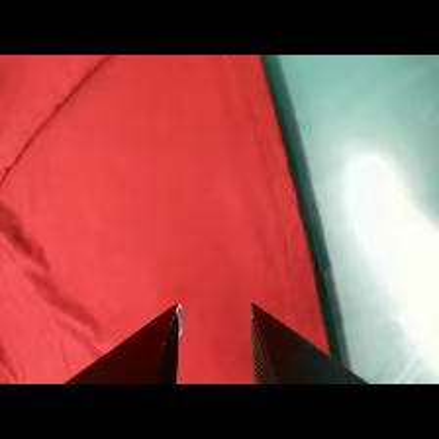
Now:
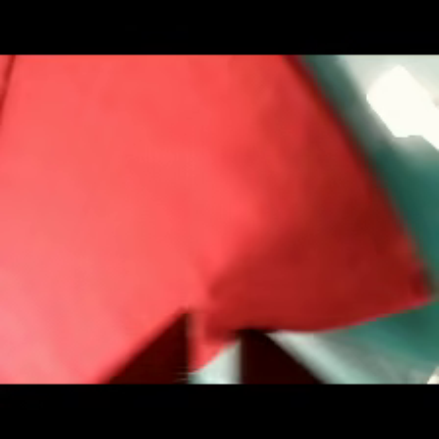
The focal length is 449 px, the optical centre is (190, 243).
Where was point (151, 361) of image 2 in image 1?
on the gripper
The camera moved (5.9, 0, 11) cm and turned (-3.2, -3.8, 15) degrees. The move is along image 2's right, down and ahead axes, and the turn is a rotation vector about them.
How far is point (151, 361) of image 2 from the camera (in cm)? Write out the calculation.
Same point in image 1: it moves with the camera, so can't triangulate
Estimated depth ≈ 11.8 cm
